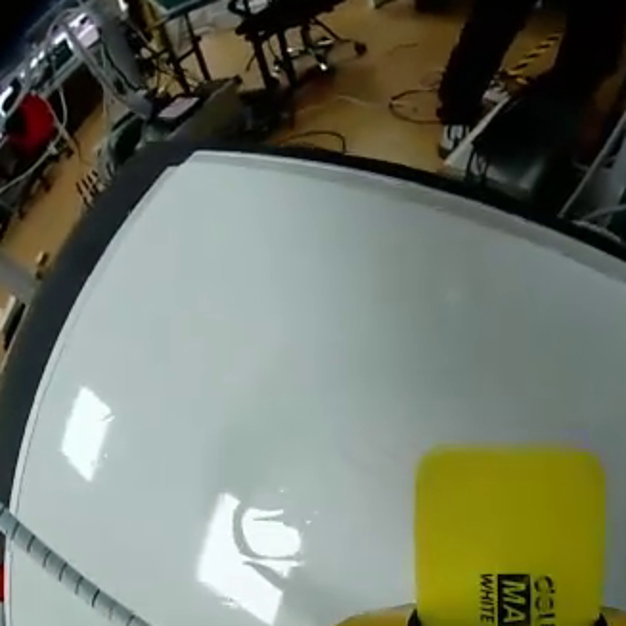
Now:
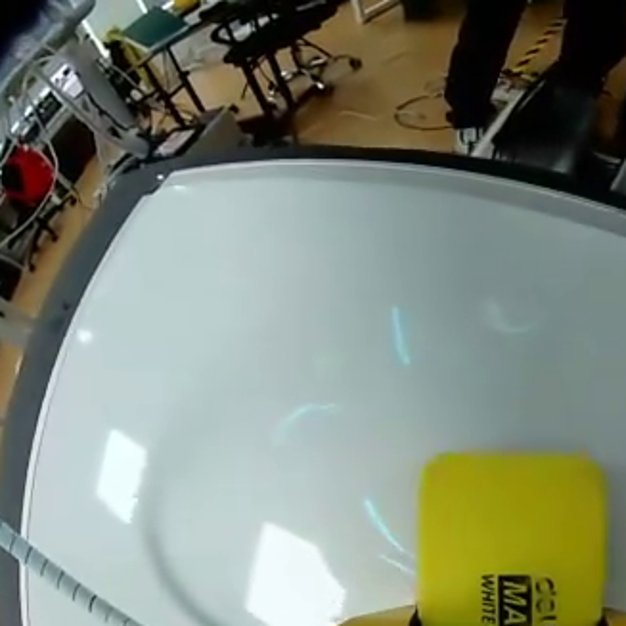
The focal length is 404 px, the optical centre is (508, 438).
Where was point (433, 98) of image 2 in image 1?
[427, 92]
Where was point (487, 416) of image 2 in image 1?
[401, 347]
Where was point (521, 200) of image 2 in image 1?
[450, 208]
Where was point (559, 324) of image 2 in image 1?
[458, 293]
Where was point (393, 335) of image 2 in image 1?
[349, 293]
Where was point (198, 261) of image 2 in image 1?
[215, 228]
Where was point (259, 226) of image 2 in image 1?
[265, 209]
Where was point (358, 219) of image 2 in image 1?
[337, 212]
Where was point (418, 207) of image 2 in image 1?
[379, 208]
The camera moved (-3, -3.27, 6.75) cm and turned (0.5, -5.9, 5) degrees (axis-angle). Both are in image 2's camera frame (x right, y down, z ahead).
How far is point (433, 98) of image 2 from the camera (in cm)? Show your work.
In image 1: (427, 92)
Lens distortion: too large to triangulate
Depth ≈ 118.7 cm
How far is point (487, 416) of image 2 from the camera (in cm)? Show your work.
In image 1: (401, 347)
Lens distortion: small
With the camera's turn undone = (401, 347) rotated by (-0.5, 5.9, -5) degrees = (437, 360)
Shift in y = 360 − 416 = -56 px
Pixels from centre = 360 − 438 = -78 px
Depth = (focal length × move down − pixels from centre × move ahead) ÷ shift = (404 × (-3.27) − (-78) × 6.75) ÷ (-56) = (-1321.08 − (-526.5)) ÷ (-56) = -794.58 ÷ (-56) = 14.2 cm
